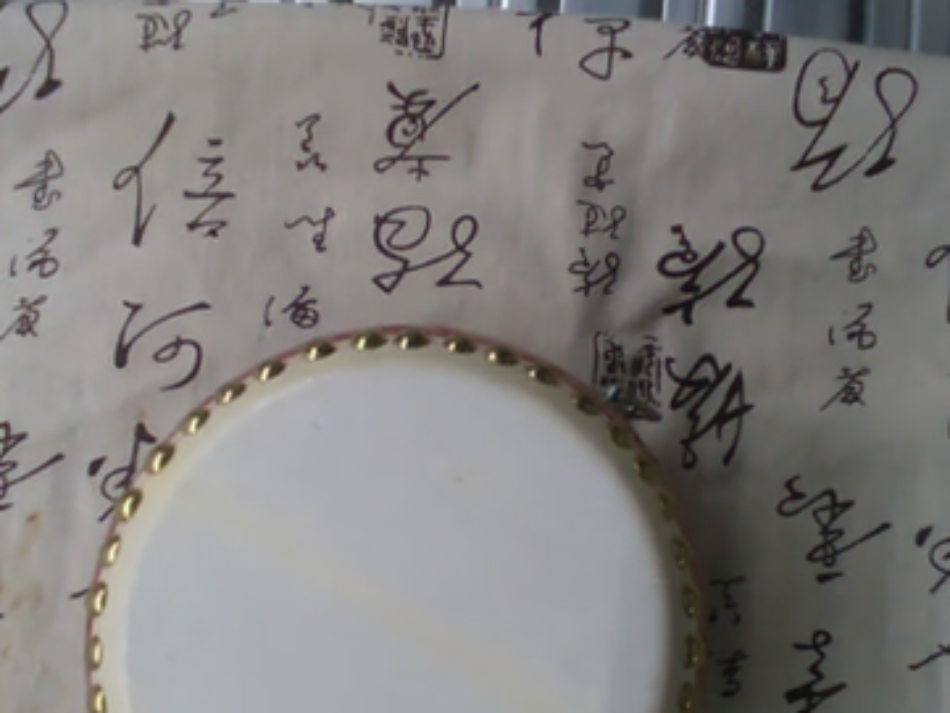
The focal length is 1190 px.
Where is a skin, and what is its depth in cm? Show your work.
Location: (390, 619)
Edges: (90, 602), (681, 539)
Apparent span = √((681 - 90)² + (602 - 539)²) = 594 px
Actual span ≈ 15.4 cm
Depth = focal length · actual span / apparent span = 1190 · 15.4 / 594 = 30.9 cm
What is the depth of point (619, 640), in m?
0.300
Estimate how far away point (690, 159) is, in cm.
42.2
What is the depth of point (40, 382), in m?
0.419
